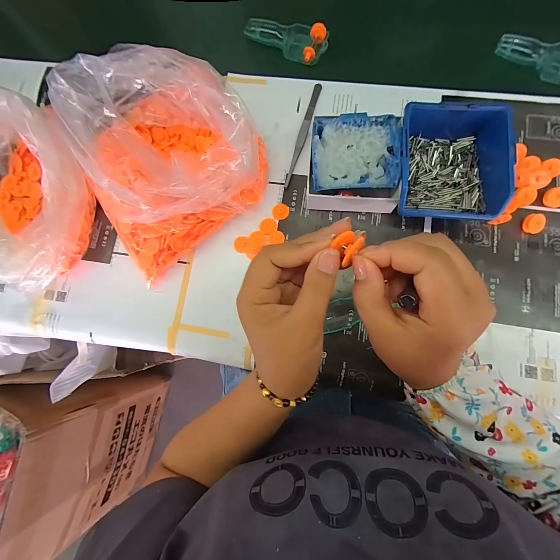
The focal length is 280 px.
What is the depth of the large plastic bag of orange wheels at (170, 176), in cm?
33.5
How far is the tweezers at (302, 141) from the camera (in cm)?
36.9
